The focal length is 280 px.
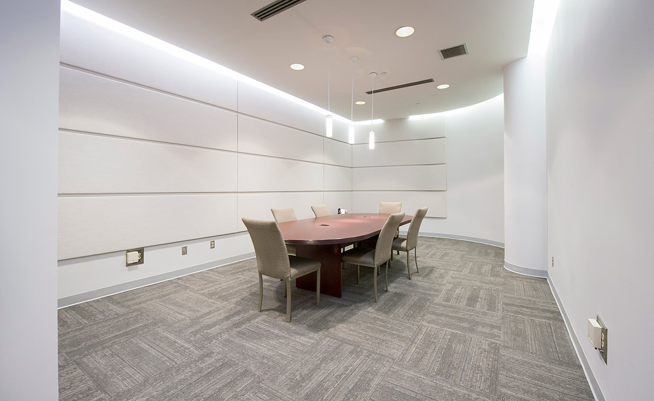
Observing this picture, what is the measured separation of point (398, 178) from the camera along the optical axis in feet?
24.2

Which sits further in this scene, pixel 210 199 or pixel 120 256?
pixel 210 199

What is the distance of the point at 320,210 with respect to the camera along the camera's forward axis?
490cm

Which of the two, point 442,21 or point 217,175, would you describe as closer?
point 442,21

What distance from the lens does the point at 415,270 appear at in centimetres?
425

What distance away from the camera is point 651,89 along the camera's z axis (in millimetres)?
1069

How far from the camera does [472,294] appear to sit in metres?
3.27

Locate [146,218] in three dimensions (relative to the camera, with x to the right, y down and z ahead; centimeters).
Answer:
(-222, 22, 348)

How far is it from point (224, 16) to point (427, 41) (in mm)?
2314

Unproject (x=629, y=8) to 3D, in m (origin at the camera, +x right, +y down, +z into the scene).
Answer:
(1.31, -0.83, 1.23)

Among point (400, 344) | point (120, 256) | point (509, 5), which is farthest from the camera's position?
point (120, 256)

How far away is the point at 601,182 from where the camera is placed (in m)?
1.58

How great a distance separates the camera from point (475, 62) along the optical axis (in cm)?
400

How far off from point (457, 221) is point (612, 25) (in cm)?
576

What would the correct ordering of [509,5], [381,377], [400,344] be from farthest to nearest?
[509,5]
[400,344]
[381,377]

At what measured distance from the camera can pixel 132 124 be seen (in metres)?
3.32

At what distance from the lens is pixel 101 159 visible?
308 cm

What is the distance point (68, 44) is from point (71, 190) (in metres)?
1.47

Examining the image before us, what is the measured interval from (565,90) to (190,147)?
424cm

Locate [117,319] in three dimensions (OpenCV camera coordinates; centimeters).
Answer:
(-194, 110, 262)

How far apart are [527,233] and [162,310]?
459 cm

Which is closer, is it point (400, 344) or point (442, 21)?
point (400, 344)

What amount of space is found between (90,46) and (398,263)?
16.0 feet
